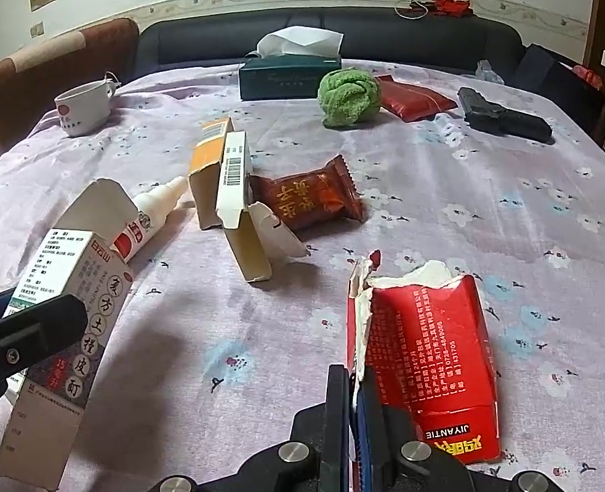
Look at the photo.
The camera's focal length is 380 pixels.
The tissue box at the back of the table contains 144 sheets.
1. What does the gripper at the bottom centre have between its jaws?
A torn red carton
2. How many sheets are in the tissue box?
144 sheets
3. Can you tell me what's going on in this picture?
A robot gripper is working at a table with a floral cloth, where small cartons, a snack packet, a mug, a tissue box, a rolled green towel and a black pistol-shaped object are spread out.
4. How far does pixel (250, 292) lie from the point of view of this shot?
8.2 inches
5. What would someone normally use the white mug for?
Drinking hot or cold beverages
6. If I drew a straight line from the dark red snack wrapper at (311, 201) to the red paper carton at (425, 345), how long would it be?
5.0 inches
